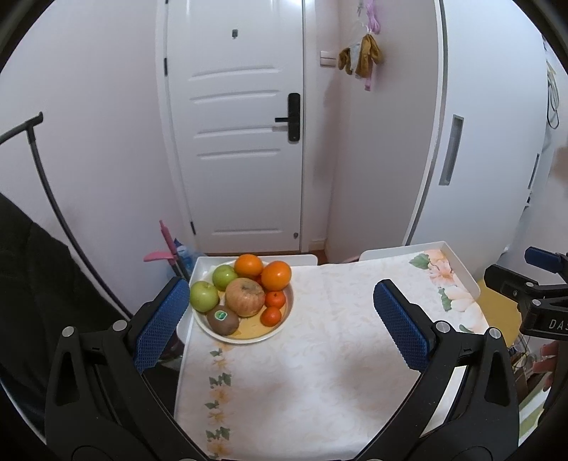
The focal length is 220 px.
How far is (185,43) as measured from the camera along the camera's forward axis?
79.4 centimetres

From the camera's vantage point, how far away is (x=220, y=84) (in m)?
0.963

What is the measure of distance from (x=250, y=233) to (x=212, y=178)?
0.471m

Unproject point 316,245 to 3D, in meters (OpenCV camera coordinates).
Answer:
(0.248, 0.209, 1.607)

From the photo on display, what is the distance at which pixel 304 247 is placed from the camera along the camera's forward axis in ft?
5.257

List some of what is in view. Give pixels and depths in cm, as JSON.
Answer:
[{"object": "fruit-heaped plate", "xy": [249, 339], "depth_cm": 30.8}]

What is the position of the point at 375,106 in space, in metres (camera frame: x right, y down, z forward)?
(0.332, -0.402, 0.666)

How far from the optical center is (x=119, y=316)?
1.396 feet

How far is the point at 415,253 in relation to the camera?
0.495 metres

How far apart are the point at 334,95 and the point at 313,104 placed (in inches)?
5.13

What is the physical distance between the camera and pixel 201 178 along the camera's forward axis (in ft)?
4.103

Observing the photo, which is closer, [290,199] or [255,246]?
[290,199]

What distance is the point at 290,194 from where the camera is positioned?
1358mm

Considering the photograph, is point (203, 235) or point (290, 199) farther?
point (203, 235)

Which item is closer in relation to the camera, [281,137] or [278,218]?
[281,137]

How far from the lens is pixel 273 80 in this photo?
0.975 meters

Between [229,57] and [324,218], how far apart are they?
1.174 meters

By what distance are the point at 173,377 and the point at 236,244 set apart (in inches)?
46.64
